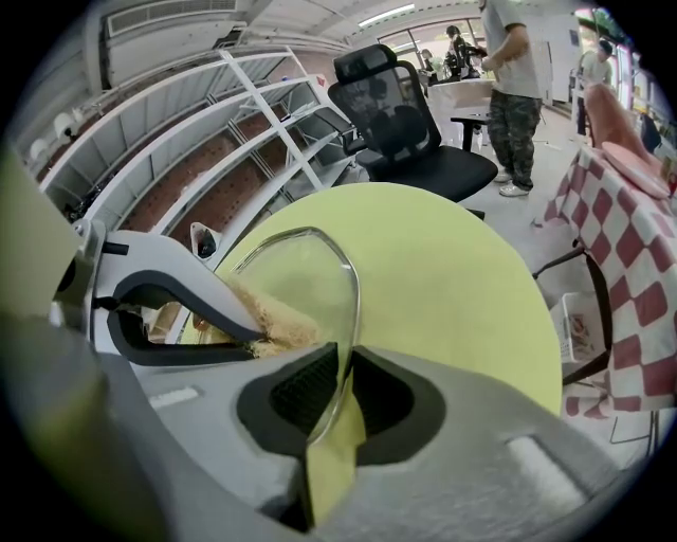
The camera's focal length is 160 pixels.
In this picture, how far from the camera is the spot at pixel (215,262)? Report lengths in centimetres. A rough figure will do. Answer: 95
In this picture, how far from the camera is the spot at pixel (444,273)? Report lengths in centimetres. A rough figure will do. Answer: 11
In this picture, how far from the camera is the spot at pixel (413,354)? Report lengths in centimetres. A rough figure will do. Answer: 9
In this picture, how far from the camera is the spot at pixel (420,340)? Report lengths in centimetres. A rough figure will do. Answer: 10
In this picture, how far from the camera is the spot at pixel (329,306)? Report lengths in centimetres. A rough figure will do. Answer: 14
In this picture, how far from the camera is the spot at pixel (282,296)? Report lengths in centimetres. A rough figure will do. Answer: 18
